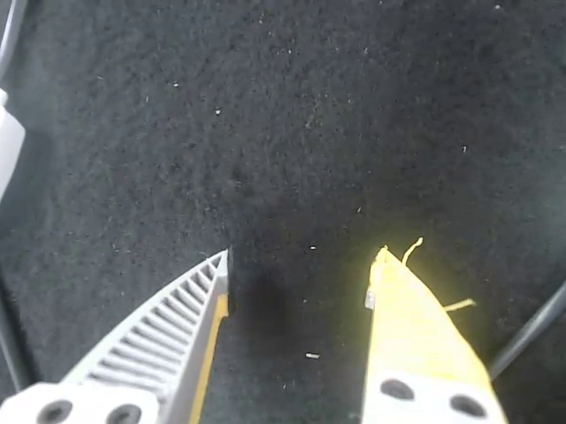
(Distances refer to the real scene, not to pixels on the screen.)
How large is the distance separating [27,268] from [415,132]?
0.138 meters

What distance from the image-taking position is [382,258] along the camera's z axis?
0.124 m

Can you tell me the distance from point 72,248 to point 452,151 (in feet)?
0.430

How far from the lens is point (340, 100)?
0.139m

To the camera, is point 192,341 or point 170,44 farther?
point 170,44

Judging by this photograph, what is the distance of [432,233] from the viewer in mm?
131

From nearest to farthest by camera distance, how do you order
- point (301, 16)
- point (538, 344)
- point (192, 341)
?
point (192, 341)
point (538, 344)
point (301, 16)

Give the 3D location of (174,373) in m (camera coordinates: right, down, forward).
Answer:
(-0.019, 0.033, 0.080)

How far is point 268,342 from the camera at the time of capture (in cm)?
12.9

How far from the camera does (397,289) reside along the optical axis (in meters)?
0.106

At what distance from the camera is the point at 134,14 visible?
147 millimetres

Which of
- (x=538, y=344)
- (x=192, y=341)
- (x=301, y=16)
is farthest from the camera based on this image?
(x=301, y=16)

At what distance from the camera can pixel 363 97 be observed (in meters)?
0.139

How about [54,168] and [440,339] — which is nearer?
[440,339]

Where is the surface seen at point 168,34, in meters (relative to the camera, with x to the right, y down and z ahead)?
(-0.038, -0.062, 0.146)

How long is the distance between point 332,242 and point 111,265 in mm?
73

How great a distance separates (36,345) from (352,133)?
0.413 ft

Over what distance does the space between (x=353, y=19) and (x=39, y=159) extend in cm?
12.1

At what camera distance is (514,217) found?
131mm

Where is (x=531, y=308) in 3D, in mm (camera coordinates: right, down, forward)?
(81, 31, 126)

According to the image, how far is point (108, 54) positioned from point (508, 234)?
15.0cm

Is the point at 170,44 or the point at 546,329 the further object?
the point at 170,44

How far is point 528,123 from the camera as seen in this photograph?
0.443 feet
